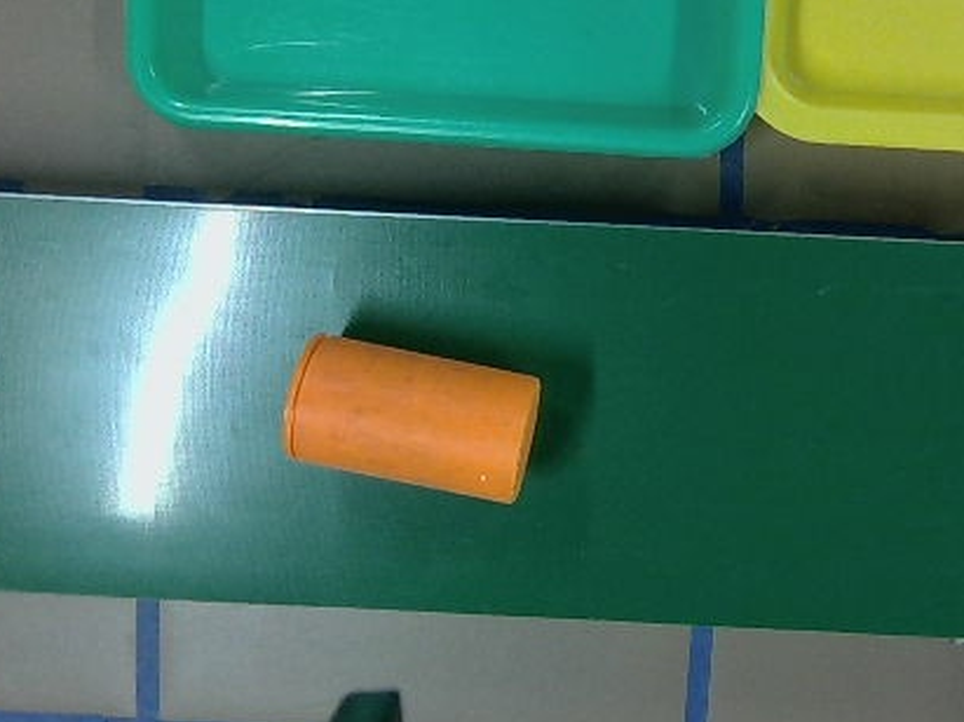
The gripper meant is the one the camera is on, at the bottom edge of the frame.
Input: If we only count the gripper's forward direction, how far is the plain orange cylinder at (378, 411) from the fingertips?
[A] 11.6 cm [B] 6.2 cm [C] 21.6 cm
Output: C
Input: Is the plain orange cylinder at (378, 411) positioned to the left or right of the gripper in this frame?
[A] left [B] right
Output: A
